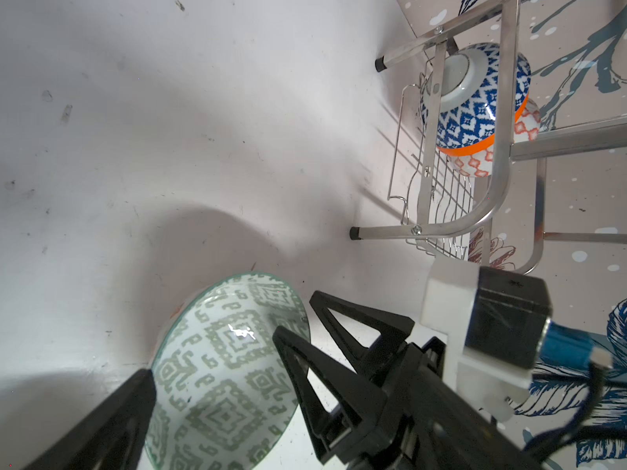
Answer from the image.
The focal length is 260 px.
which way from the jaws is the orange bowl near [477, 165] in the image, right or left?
Right
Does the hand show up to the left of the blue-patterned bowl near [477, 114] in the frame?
Yes
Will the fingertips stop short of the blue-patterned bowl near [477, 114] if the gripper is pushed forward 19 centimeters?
Yes
